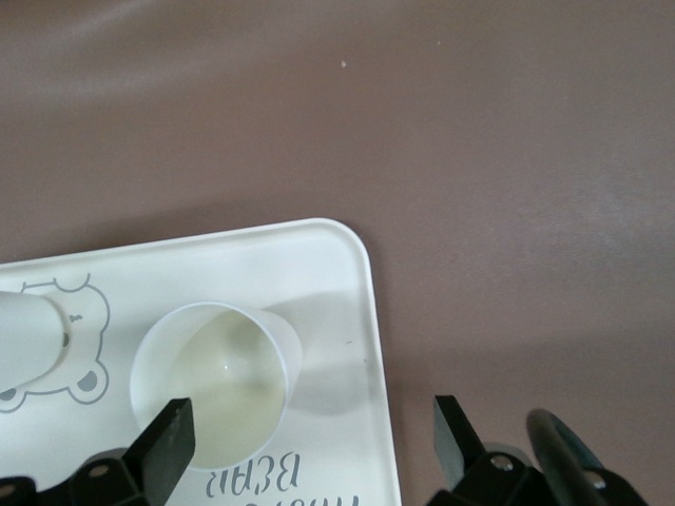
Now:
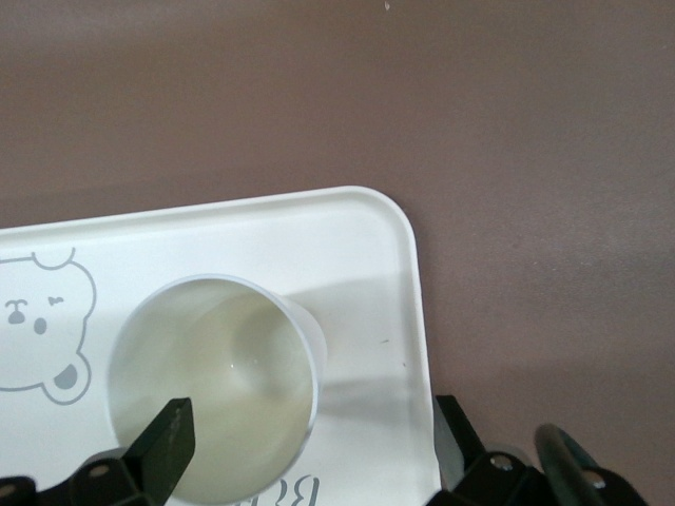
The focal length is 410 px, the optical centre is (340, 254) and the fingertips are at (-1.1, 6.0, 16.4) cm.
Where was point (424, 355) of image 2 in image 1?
[379, 352]
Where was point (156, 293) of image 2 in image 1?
[162, 318]
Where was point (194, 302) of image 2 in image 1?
[192, 320]
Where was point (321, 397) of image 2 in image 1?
[298, 388]
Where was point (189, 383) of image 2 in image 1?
[192, 382]
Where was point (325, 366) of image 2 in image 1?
[300, 363]
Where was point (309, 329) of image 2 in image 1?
[286, 335]
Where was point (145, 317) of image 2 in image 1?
[155, 337]
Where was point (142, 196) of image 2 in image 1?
[144, 228]
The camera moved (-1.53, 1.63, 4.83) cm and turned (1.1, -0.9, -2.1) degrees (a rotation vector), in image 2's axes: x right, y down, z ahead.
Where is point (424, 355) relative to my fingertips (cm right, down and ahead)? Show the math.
Match in image 1: (379, 352)
Lens distortion: small
Without the rotation = (379, 352) rotated by (-1.1, 0.9, 2.1) degrees = (382, 362)
Parallax in x = 382 - 424 = -42 px
Pixels from centre = 382 - 340 = 42 px
Depth = (focal length * move right - pixels from centre * move ahead) / parallax = (410 * (-1.53) - 42 * 4.83) / (-42) = (-627.3 - 202.86) / (-42) = -830.16 / (-42) = 19.8 cm
Right of the camera = (x - centre x) * depth / focal length = (424 - 340) * 19.8 / 410 = 4.1 cm
Down from the camera = (y - centre y) * depth / focal length = (355 - 254) * 19.8 / 410 = 4.9 cm
Offset = (right, down, depth) - fingertips = (4.1, 4.9, 19.8) - (-1.1, 6.0, 16.4) = (5.2, -1.1, 3.4) cm
Between the fingers? no
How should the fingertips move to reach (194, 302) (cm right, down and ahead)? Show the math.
Match in image 1: (192, 320)
Lens distortion: small
Without the rotation = (192, 320) rotated by (-1.1, 0.9, 2.1) degrees = (196, 322)
Parallax in y = 322 - 302 = 20 px
Pixels from centre = 322 - 254 = 68 px
Depth = (focal length * move down - pixels from centre * move ahead) / parallax = (410 * 1.63 - 68 * 4.83) / 20 = (668.3 - 328.44) / 20 = 339.86 / 20 = 17.0 cm
Right of the camera = (x - centre x) * depth / focal length = (194 - 340) * 17.0 / 410 = -6.1 cm
Down from the camera = (y - centre y) * depth / focal length = (302 - 254) * 17.0 / 410 = 2.0 cm
Offset = (right, down, depth) - fingertips = (-6.1, 2.0, 17.0) - (-1.1, 6.0, 16.4) = (-5.0, -4.0, 0.6) cm
Between the fingers? no
